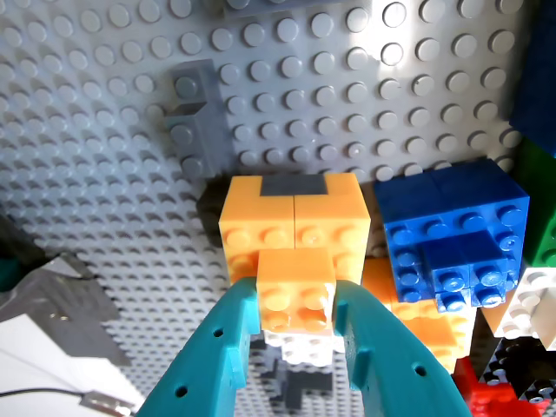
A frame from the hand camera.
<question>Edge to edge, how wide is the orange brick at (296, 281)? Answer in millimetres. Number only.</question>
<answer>17</answer>
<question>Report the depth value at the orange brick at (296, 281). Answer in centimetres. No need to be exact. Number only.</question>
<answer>7</answer>
